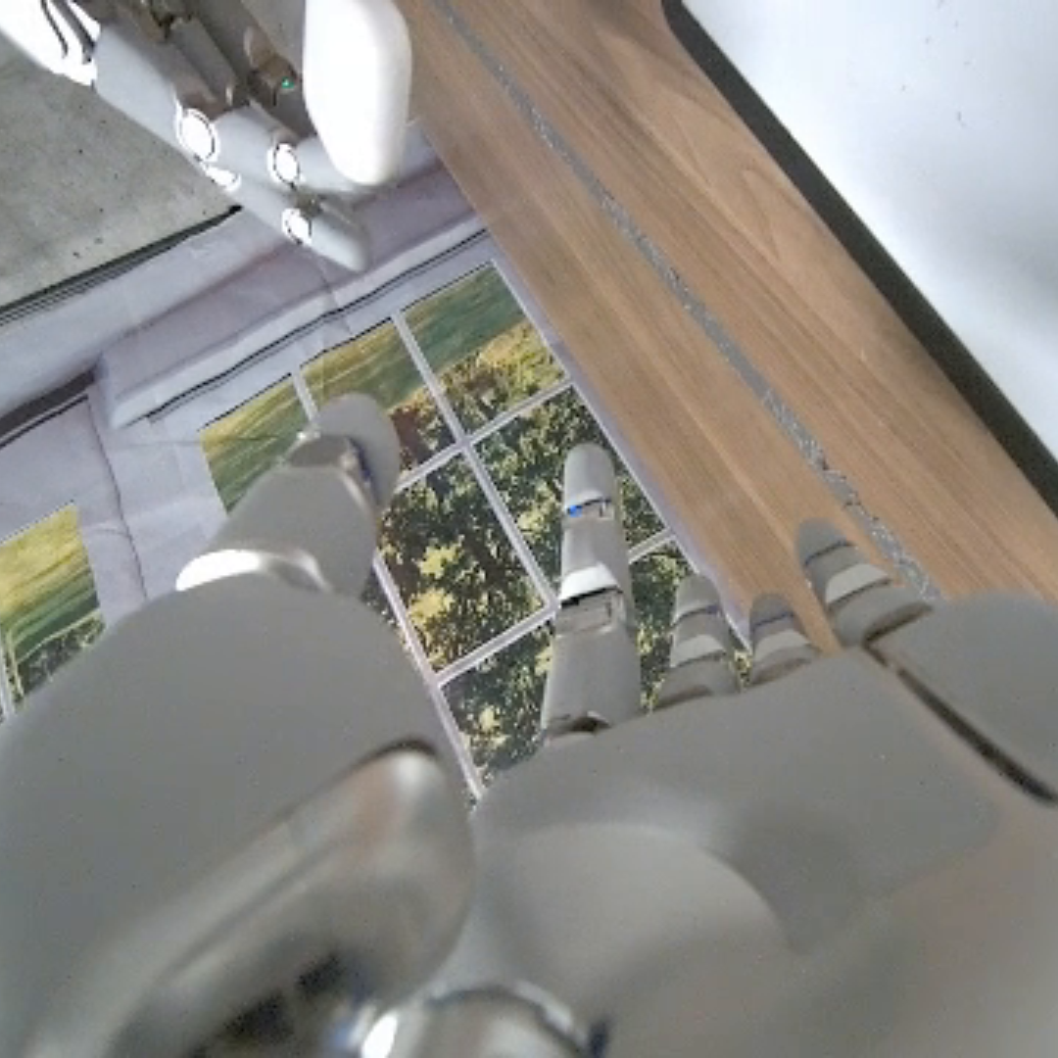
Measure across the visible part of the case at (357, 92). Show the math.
Real span ≈ 3.2 cm
Opposite edges: (304, 92), (409, 92)
Apparent span = 409 - 304 = 105 px
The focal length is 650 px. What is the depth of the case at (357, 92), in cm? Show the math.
Distance from the camera = focal length * real span / apparent span = 650 * 3.2 / 105 = 19.8 cm
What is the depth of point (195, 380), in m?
0.75
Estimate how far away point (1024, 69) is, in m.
0.15
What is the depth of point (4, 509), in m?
0.71
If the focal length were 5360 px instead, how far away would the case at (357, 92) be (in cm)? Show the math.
Distance from the camera = focal length * real span / apparent span = 5360 * 3.2 / 105 = 163.4 cm
